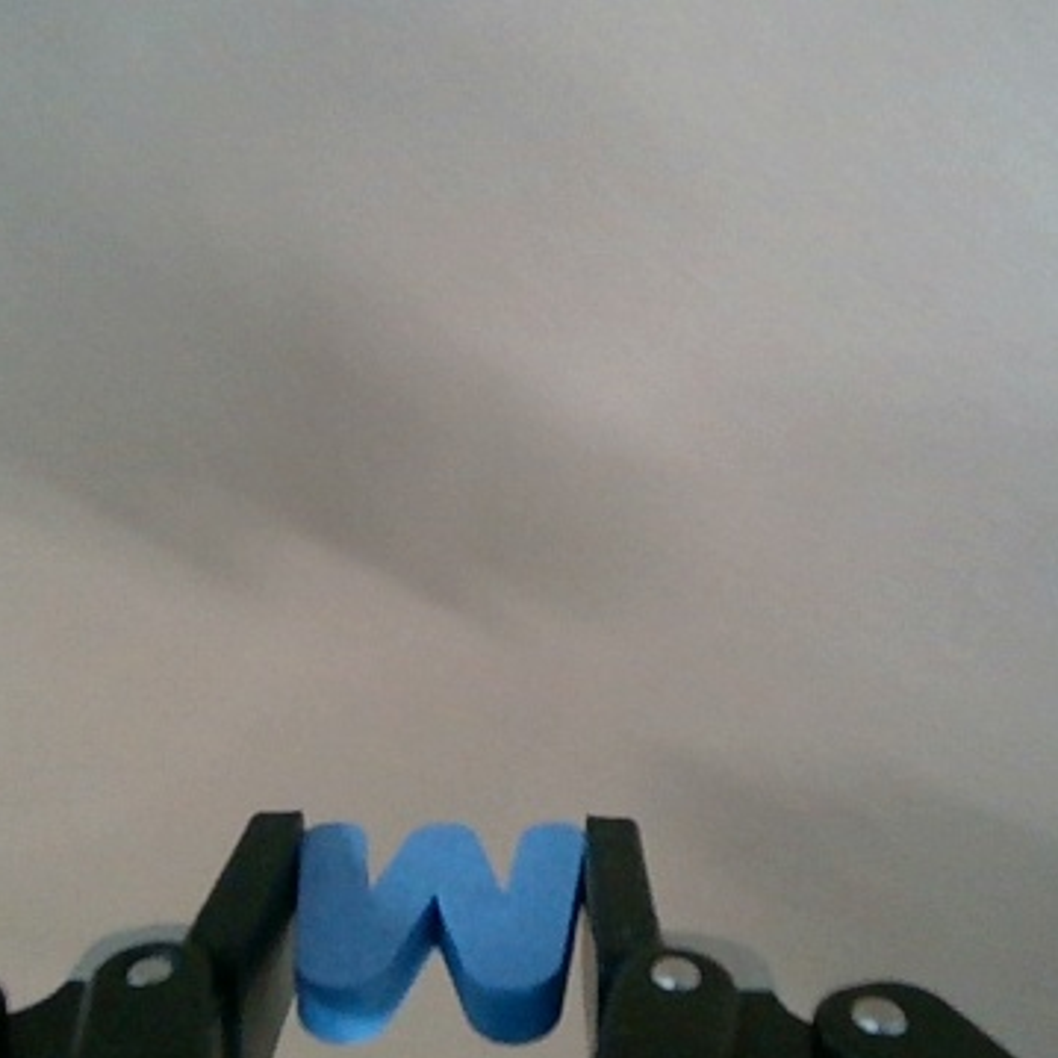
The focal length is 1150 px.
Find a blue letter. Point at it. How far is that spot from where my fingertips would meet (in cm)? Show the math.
Where the fingertips would meet: at (441, 913), depth ≈ 16.4 cm
Blue letter: at (363, 938), depth ≈ 13.2 cm
Forward = object depth − fingertip depth = 13.2 − 16.4 = -3.2 cm
Right of the fingertips ≈ -0.7 cm
Down from the fingertips ≈ -0.9 cm
Total distance = √(forward² + right² + down²) = √((-3.2)² + (-0.7)² + (-0.9)²) = 3.4 cm
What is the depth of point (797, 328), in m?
0.212
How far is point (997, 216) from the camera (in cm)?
19.9
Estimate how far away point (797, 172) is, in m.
0.203
